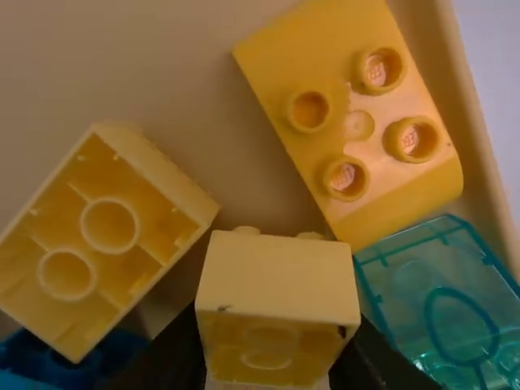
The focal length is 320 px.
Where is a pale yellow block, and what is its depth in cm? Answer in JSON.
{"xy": [277, 305], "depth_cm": 6.4}
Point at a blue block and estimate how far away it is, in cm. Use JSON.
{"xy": [437, 292], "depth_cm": 7.6}
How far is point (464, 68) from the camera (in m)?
0.077
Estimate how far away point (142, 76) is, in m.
0.086
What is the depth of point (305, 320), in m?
0.063
